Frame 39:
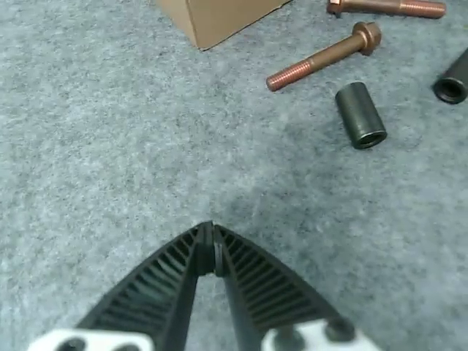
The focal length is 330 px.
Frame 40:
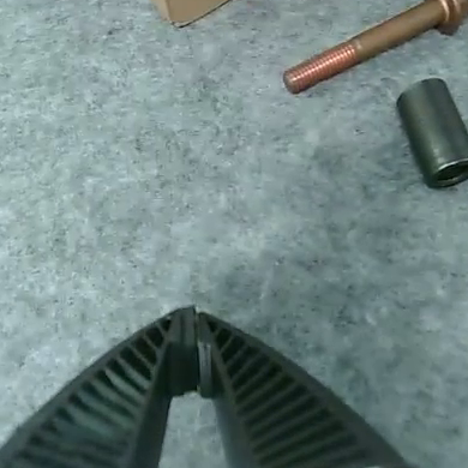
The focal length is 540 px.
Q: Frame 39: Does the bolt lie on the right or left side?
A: right
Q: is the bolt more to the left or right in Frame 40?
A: right
